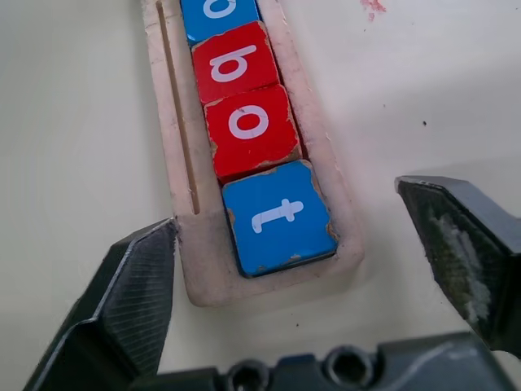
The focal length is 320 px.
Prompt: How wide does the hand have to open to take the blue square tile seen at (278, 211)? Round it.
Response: Roughly 0.03 m.

